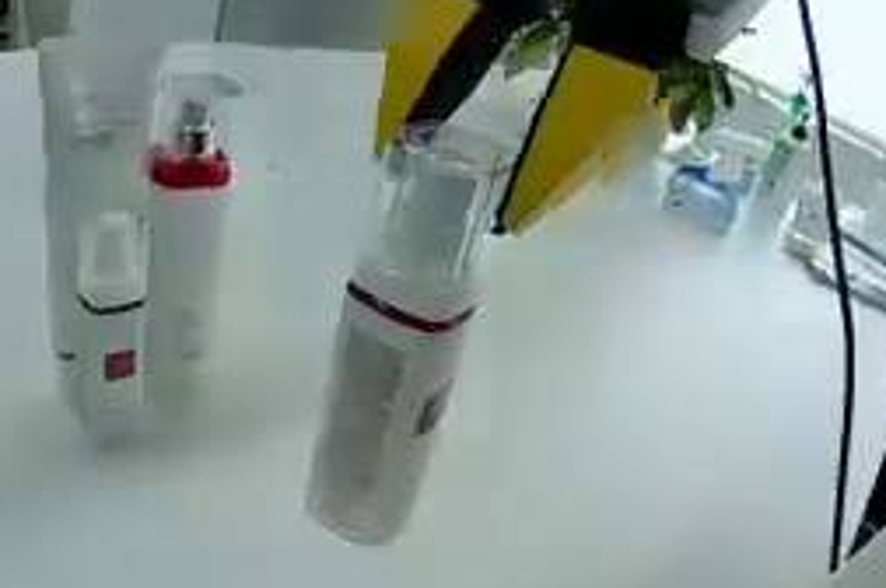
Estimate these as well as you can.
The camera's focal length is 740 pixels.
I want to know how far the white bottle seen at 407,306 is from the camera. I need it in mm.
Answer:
171mm
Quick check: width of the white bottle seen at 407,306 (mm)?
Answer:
30mm
